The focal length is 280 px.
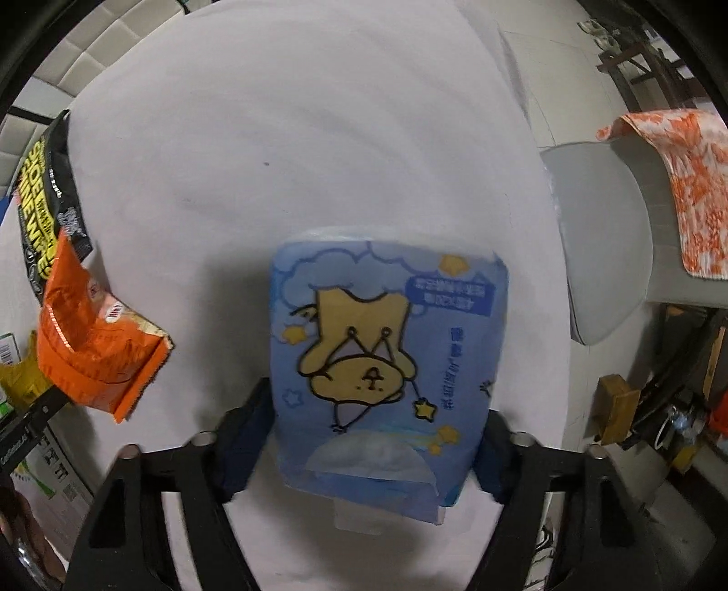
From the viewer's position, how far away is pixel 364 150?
8.9cm

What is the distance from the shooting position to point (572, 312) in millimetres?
409

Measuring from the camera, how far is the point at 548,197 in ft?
0.311

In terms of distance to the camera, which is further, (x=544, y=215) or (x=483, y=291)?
(x=544, y=215)

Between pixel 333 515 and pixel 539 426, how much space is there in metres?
0.125

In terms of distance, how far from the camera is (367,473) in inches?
3.32

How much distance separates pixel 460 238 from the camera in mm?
97

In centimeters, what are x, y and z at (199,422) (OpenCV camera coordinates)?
(-8.1, 5.7, 11.5)

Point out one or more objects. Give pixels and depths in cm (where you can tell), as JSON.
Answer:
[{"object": "grey chair", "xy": [600, 237]}, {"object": "blue tissue pack", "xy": [387, 355], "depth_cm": 7.7}, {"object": "orange patterned cloth", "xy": [691, 181]}]

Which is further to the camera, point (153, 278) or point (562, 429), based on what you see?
point (562, 429)

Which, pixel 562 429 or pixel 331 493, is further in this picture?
pixel 562 429

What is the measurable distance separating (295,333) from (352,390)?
24 millimetres

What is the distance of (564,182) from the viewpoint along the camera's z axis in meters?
0.349

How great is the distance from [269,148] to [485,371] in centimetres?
10.6

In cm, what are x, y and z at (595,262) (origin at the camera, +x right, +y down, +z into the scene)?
(43.9, -8.8, 38.2)

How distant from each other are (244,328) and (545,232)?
13.2 cm

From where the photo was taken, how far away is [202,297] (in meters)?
0.101

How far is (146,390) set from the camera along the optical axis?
0.369 ft
